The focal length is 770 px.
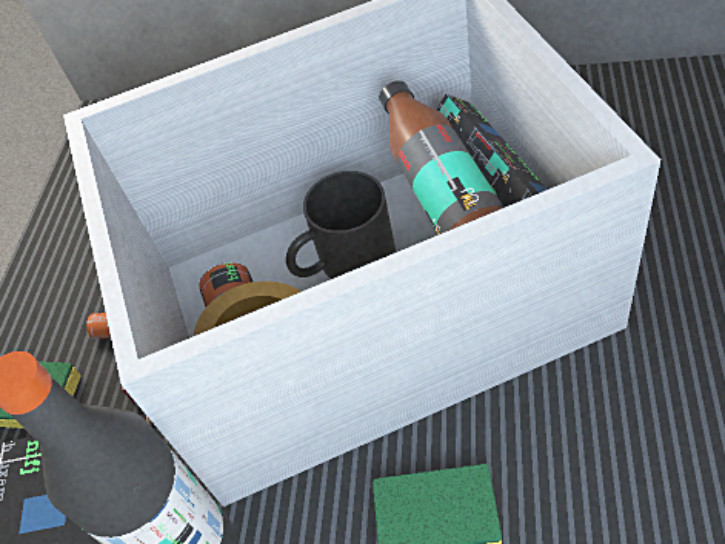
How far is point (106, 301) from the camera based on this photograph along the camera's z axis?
54.5cm

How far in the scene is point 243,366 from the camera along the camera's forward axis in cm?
53.5

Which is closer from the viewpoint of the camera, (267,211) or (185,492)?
(185,492)

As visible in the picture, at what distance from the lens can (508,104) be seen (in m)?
0.736

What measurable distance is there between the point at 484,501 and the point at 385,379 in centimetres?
12.3

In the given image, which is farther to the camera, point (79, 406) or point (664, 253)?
point (664, 253)

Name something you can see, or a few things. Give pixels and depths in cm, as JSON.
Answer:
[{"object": "bottle", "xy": [117, 480], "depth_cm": 48.0}, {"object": "mug", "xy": [339, 213], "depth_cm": 81.5}, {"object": "sponge", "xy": [436, 515], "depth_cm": 60.8}]

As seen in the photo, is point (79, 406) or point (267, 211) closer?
point (79, 406)

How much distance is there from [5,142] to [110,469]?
2067mm

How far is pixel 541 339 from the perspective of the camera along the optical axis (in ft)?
2.198

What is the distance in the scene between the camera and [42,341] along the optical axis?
81.7 centimetres

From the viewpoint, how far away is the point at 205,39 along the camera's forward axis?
0.977m

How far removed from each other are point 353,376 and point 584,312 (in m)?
0.214

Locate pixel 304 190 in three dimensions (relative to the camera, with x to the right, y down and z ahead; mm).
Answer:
(-64, -89, 838)

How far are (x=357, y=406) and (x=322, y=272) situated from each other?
21.0 centimetres

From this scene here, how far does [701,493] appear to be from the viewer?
0.615 m

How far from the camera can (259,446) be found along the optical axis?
0.622m

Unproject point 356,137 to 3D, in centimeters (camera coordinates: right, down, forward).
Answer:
(-0.6, -14.1, 81.1)
